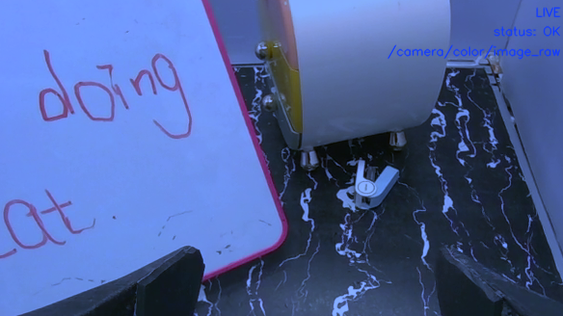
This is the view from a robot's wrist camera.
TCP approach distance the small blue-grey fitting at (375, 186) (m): 0.263
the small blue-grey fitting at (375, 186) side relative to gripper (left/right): right
